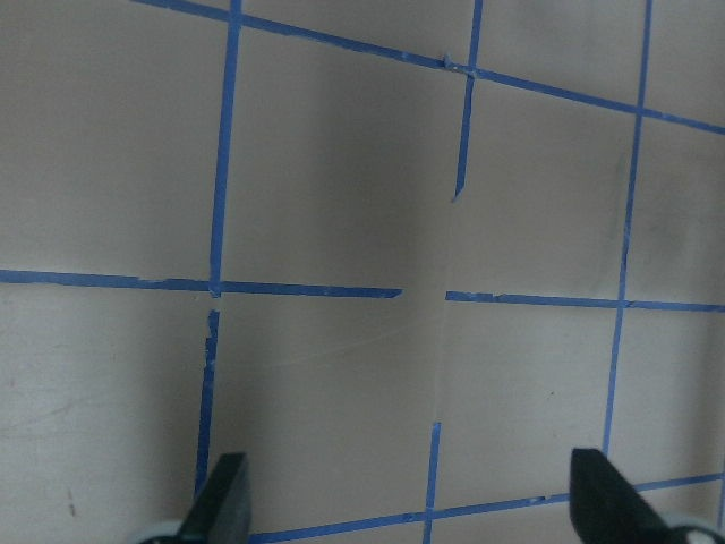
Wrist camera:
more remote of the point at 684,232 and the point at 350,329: point at 684,232
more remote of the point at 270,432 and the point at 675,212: point at 675,212
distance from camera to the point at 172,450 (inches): 18.4
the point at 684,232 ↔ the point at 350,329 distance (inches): 18.7
